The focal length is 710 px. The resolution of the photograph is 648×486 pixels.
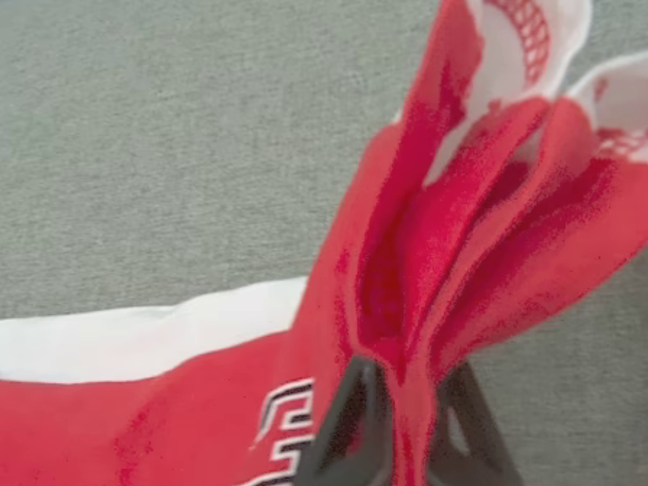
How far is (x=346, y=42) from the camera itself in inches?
9.30

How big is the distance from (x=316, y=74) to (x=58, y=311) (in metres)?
0.113

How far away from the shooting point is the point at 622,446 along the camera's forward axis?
0.156 m

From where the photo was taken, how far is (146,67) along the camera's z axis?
0.273m

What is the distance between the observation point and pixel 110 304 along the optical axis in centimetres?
22.7

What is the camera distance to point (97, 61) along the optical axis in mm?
288

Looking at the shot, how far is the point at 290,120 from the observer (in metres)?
0.232

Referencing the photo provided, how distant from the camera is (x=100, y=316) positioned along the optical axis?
0.225 m

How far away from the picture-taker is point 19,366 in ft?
0.721

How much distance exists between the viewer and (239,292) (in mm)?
209

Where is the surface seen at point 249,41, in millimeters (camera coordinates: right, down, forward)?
(-25, -69, 255)

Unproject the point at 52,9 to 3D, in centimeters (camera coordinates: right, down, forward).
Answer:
(-11.5, -9.9, 32.1)

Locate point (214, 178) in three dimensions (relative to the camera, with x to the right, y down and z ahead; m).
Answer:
(-0.035, -0.020, 0.233)
